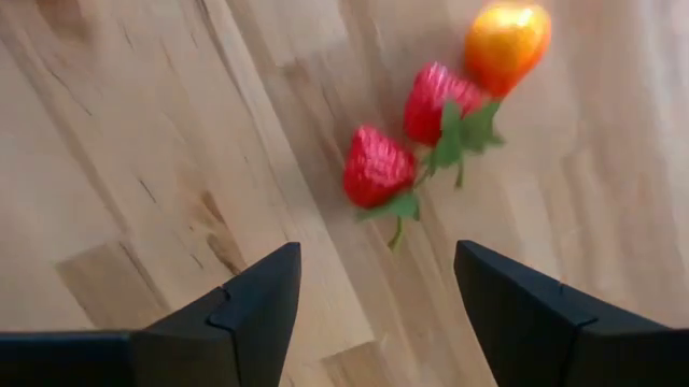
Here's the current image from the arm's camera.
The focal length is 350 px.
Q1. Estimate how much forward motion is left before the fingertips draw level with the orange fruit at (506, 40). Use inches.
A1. 1.8

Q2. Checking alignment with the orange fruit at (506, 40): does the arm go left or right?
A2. right

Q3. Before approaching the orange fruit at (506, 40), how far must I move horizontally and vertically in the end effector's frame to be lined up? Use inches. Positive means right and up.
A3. 1.9, 2.5

